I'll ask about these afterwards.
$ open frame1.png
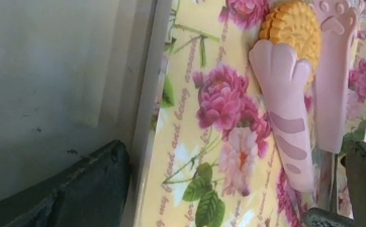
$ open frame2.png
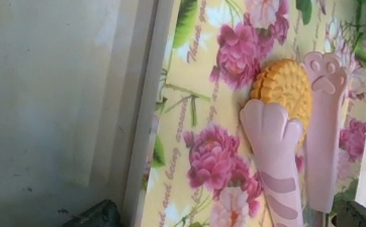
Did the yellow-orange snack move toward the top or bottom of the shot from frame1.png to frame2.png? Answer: Bottom.
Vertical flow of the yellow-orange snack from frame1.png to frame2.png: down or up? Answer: Down.
